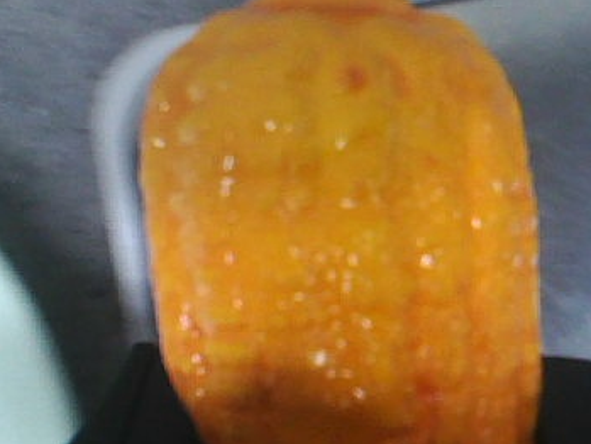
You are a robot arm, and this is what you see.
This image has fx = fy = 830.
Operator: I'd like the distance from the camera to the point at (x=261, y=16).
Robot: 9.4 centimetres.
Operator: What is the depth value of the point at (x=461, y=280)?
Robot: 8.6 centimetres.
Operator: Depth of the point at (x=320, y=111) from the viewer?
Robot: 8.4 centimetres.
